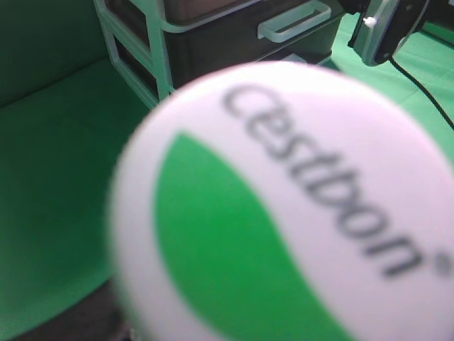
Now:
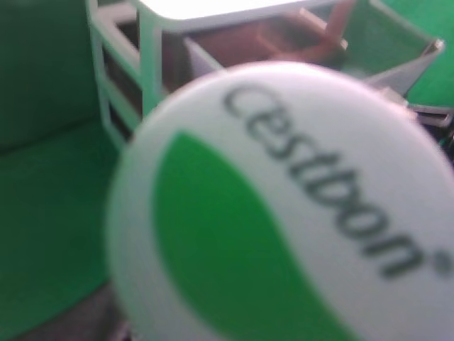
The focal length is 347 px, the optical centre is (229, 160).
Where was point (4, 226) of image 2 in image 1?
[42, 158]
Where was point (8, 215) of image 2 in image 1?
[45, 147]
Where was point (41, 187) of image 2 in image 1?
[72, 119]
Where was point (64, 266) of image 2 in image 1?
[105, 192]
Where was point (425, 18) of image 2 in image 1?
out of view
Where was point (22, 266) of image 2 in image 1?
[65, 193]
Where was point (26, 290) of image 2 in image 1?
[72, 216]
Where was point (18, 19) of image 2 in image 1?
out of view
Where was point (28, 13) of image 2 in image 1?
out of view
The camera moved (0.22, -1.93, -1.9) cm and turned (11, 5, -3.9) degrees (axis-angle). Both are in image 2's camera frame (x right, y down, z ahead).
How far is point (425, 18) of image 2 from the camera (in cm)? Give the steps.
Same point in image 1: out of view, so can't triangulate
Estimated depth ≈ 65.8 cm
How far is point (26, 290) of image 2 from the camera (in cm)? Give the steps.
Same point in image 1: (72, 216)
Lens distortion: small
Without the rotation = (72, 216) rotated by (-11, -5, 3.9) degrees = (18, 279)
Shift in y = 279 − 290 = -11 px
Pixels from centre = 279 − 160 = 119 px
Depth = (focal length × move down − pixels from centre × move ahead) / shift = (347 × (-1.93) − 119 × (-1.9)) / (-11) = (-669.71 − (-226.1)) / (-11) = -443.61 / (-11) = 40.3 cm
